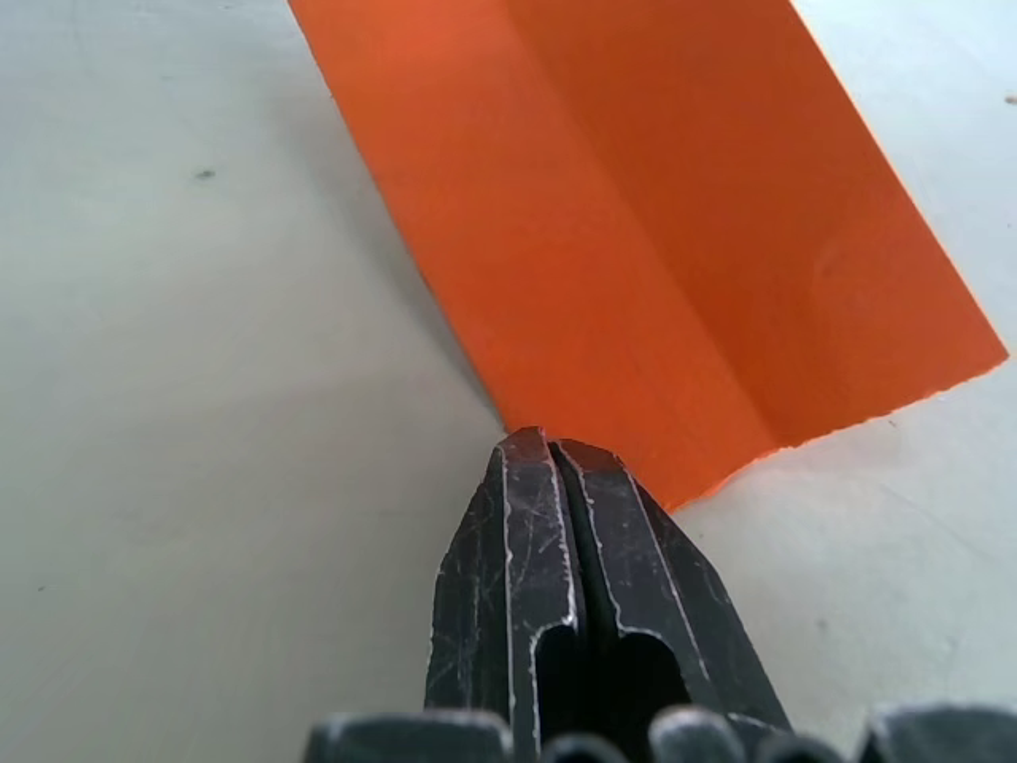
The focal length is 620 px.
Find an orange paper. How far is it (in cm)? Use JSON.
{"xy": [687, 274], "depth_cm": 11.5}
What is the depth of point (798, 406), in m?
0.104
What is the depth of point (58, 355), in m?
0.105
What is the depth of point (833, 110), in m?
0.100
